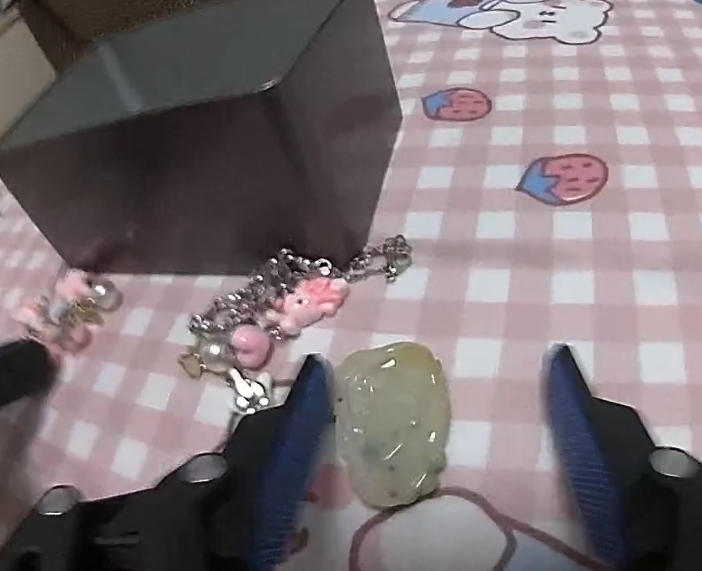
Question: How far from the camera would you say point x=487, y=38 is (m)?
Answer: 0.245m

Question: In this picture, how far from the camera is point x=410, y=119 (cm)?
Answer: 21.3cm

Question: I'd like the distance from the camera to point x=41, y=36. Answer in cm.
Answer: 85.3cm

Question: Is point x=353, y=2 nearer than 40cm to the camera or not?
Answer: Yes

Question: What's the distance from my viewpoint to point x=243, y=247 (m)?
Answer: 0.168m

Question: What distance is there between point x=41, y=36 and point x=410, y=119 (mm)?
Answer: 1029mm

